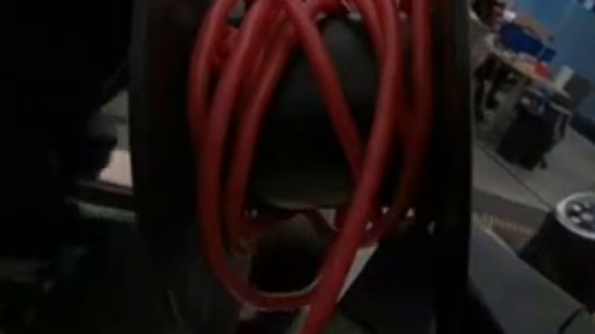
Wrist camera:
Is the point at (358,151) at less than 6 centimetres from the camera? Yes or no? no
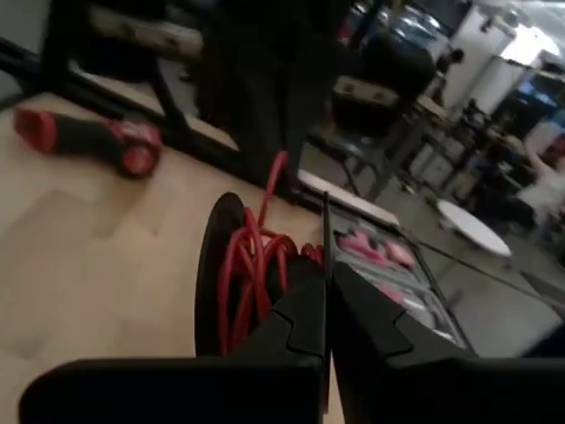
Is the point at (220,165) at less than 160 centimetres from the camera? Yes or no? yes
